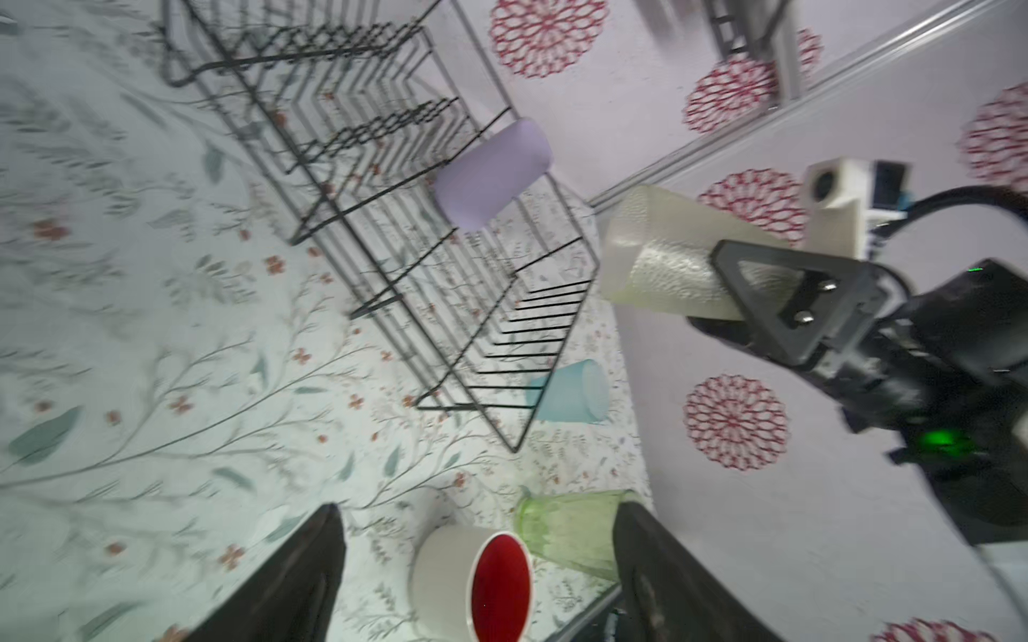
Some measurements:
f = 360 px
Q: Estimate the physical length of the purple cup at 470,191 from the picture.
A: Probably 6.0 in.
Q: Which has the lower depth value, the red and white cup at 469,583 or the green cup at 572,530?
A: Should be the red and white cup.
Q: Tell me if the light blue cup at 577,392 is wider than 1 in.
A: yes
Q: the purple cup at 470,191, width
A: Best guess: 3.0 in.
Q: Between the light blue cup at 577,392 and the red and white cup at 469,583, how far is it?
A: Roughly 9.4 in.
